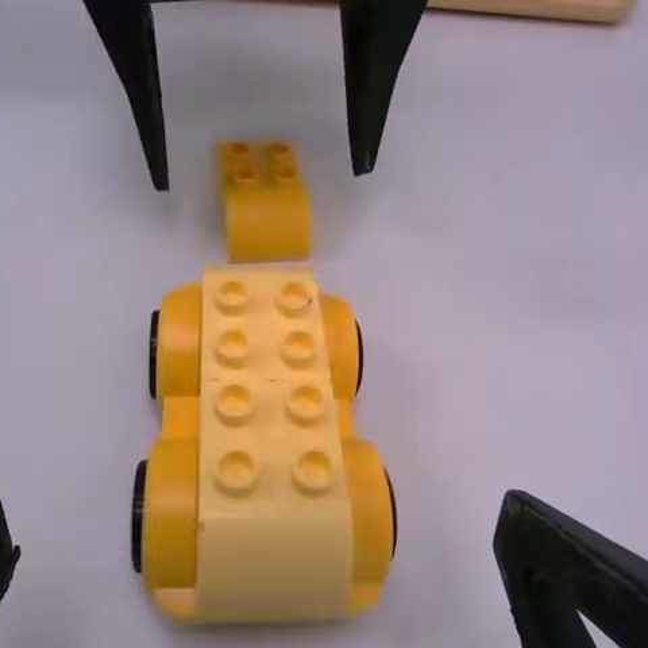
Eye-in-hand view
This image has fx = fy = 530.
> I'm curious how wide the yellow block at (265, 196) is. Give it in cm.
3
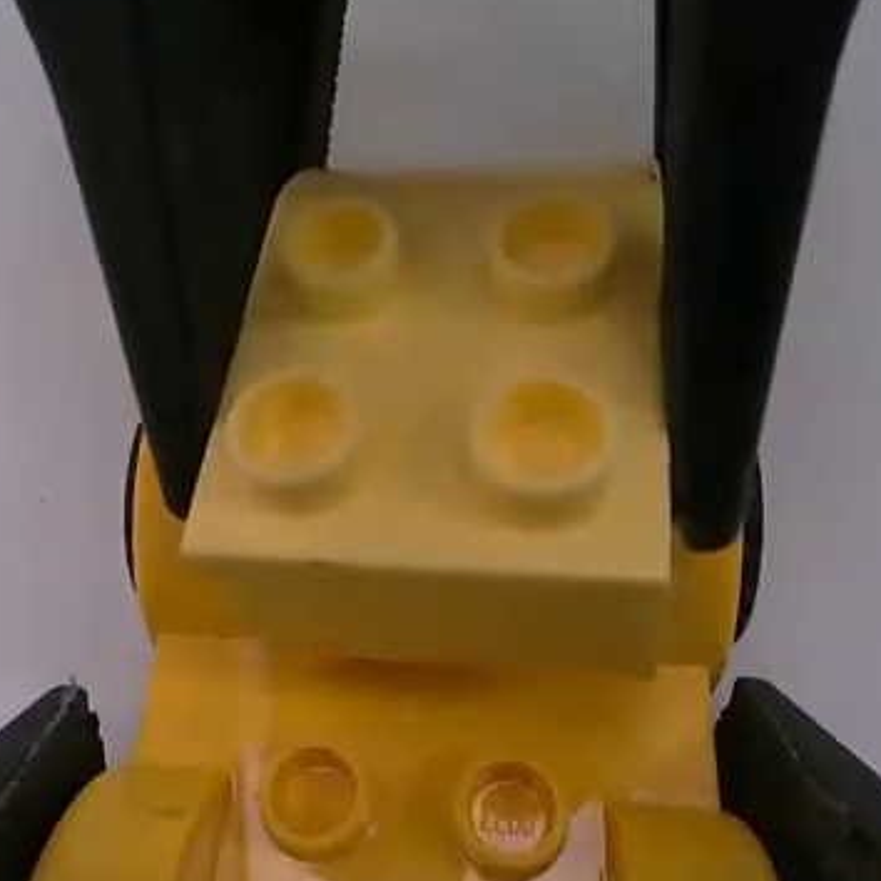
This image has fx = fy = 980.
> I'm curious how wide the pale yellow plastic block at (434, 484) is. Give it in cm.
3
